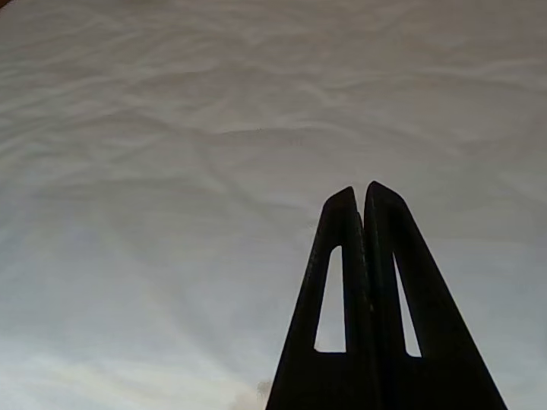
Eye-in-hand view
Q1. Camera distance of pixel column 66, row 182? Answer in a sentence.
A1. The depth is 557 mm.

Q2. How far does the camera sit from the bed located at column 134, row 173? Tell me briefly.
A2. Roughly 560 mm.

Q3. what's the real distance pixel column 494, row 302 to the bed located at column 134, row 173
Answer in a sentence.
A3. I'd say 394 mm.

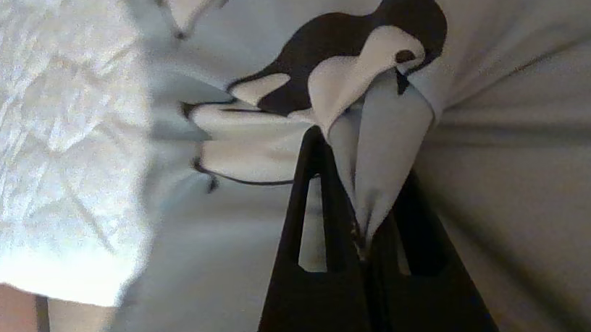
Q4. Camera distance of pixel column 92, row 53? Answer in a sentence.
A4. The depth is 602 mm.

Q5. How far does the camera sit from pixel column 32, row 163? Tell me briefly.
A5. Roughly 707 mm.

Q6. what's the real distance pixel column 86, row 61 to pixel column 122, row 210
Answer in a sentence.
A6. I'd say 199 mm.

